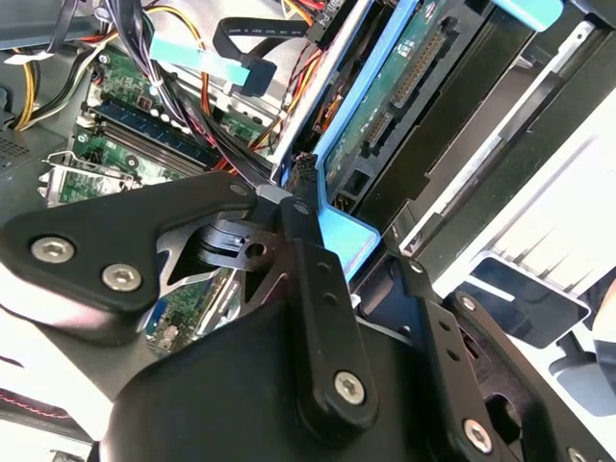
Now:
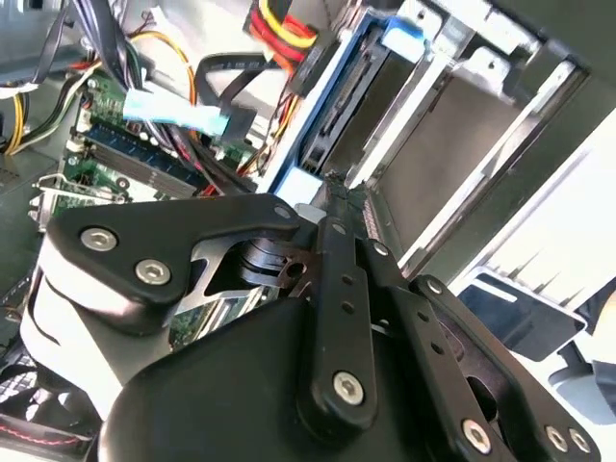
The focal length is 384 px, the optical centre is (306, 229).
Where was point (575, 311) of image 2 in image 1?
[578, 297]
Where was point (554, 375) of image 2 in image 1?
[555, 364]
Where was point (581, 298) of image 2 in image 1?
[587, 284]
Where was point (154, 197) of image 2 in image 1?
[162, 176]
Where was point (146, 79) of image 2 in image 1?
hidden
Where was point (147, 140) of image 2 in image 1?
[158, 116]
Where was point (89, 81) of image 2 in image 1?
[101, 56]
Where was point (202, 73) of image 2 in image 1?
[224, 32]
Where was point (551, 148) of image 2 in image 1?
[570, 109]
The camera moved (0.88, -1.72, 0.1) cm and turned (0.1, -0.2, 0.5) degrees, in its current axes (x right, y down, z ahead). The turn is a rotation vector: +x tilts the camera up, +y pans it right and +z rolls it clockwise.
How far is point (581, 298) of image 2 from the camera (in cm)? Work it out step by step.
Match in image 1: (587, 284)
Lens distortion: small
Corrected for the turn = (587, 284) rotated by (-0.1, 0.2, -0.5) degrees = (590, 282)
Parallax in y = 282 - 298 = -16 px
Pixels from centre = 282 - 229 = 53 px
Depth = (focal length * move down - pixels from centre * move ahead) / parallax = (384 * (-1.72) - 53 * 0.1) / (-16) = (-660.48 - 5.3) / (-16) = -665.78 / (-16) = 41.6 cm
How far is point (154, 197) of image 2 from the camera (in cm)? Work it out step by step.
Match in image 1: (162, 176)
Lens distortion: small
Corrected for the turn = (162, 176) rotated by (-0.1, 0.2, -0.5) degrees = (163, 178)
Parallax in y = 178 - 197 = -19 px
Pixels from centre = 178 - 229 = -51 px
Depth = (focal length * move down - pixels from centre * move ahead) / parallax = (384 * (-1.72) - (-51) * 0.1) / (-19) = (-660.48 - (-5.1)) / (-19) = -655.38 / (-19) = 34.5 cm
